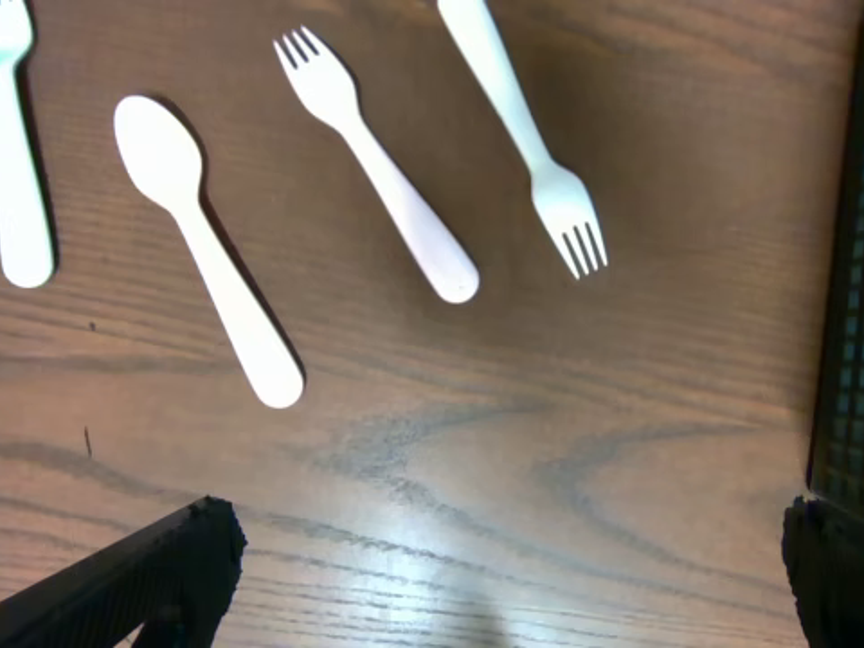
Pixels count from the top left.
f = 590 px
**Question:** Quick one: gripper-relative move to the white spoon at (161,153), all three components? I need it in meters. Roughly is fine.
**Answer:** 0.17 meters to the left, 0.02 meters up and 0.22 meters forward to reach the white spoon at (161,153).

**Question:** Tell me whether the jaws would still fall short of the white plastic handle at (256,341) once pushed 0.08 meters along their axis. Write 1 for yes and 0 for no.
**Answer:** 1

**Question:** State whether the white plastic handle at (256,341) appears left or right of the gripper.
**Answer:** Pretty sure it's left.

**Question:** Current distance from fingertips to the white plastic fork at (564,206)? I need it in meters. Roughly is fine.
**Answer:** 0.21 meters, roughly.

